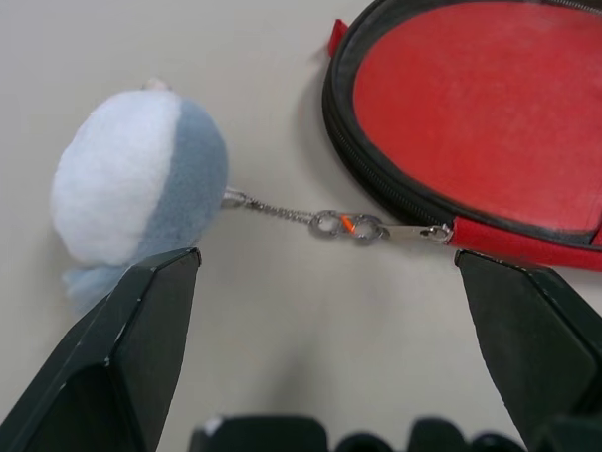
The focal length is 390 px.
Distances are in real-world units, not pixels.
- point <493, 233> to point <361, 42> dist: 12.9 cm
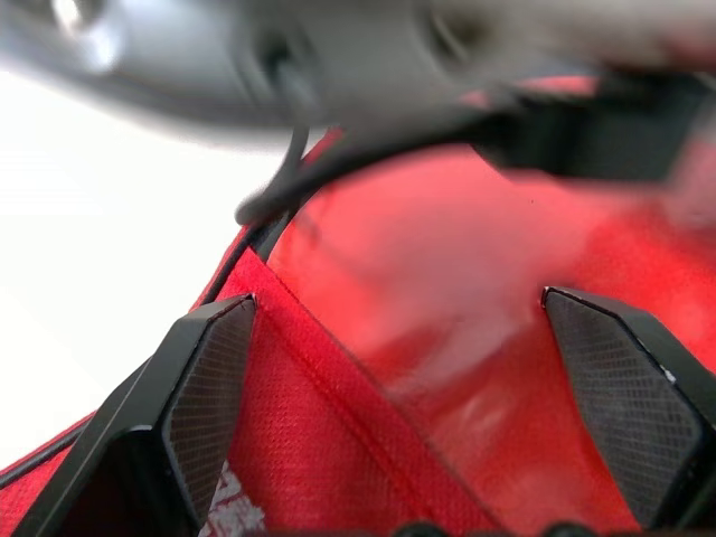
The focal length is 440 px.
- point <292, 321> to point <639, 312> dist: 7.2 cm
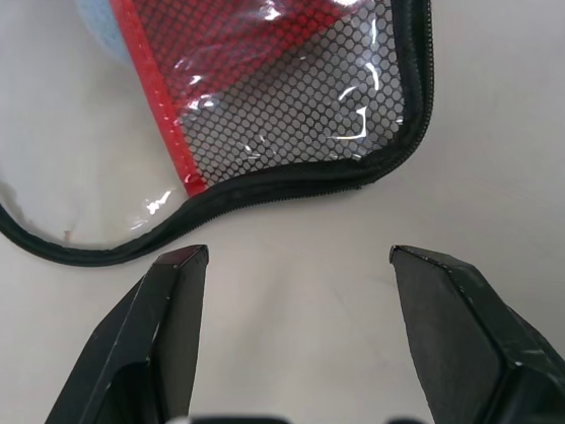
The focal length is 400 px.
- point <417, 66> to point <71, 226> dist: 15.7 cm
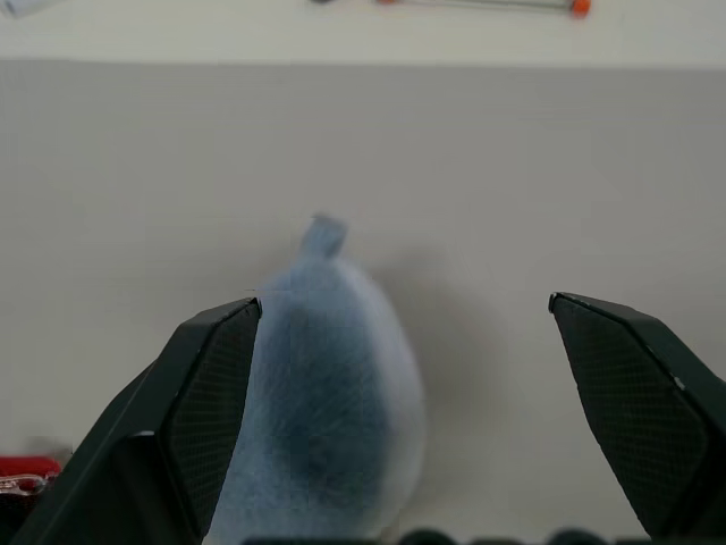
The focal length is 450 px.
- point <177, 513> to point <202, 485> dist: 0.6 cm
